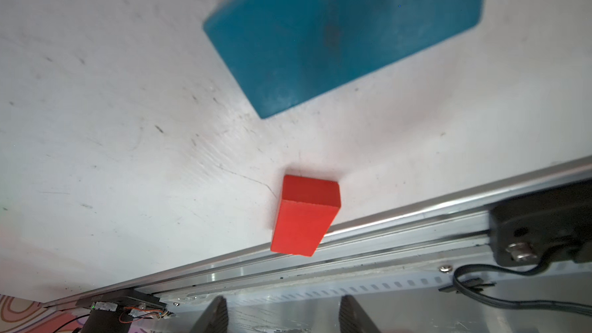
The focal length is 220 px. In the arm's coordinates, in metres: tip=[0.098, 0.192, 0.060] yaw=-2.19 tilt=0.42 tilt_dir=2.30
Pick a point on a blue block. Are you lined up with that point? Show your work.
Blue block: at (297, 37)
Where the gripper would land: (296, 220)
Offset right in the image ≈ -0.002 m
Offset up in the image ≈ 0.084 m
Image right, in the arm's axes = (cos(yaw), sin(yaw)) = (cos(-2.19), sin(-2.19)) = (-0.580, -0.814)
Image up, in the arm's axes = (-sin(yaw), cos(yaw)) = (0.814, -0.580)
Move = offset right · image right + offset up · image up = -0.002 · (-0.580, -0.814) + 0.084 · (0.814, -0.580) = (0.070, -0.047) m
Goal = tip + move = (0.098, 0.192) + (0.070, -0.047) = (0.168, 0.145) m
Length of the move = √(0.070² + (-0.047)²) = 0.084 m
Lined up (within 0.02 m)? 0.084 ≥ 0.02, so no
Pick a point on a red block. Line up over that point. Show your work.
Red block: at (311, 197)
Where the gripper would land: (296, 220)
Offset right in the image ≈ 0.006 m
Offset up in the image ≈ 0.015 m
Image right, in the arm's axes = (cos(yaw), sin(yaw)) = (cos(-2.19), sin(-2.19)) = (-0.580, -0.814)
Image up, in the arm's axes = (-sin(yaw), cos(yaw)) = (0.814, -0.580)
Move = offset right · image right + offset up · image up = 0.006 · (-0.580, -0.814) + 0.015 · (0.814, -0.580) = (0.009, -0.014) m
Goal = tip + move = (0.098, 0.192) + (0.009, -0.014) = (0.107, 0.178) m
Length of the move = √(0.009² + (-0.014)²) = 0.017 m
Lined up already (within 0.02 m)? 0.017 < 0.02, so yes
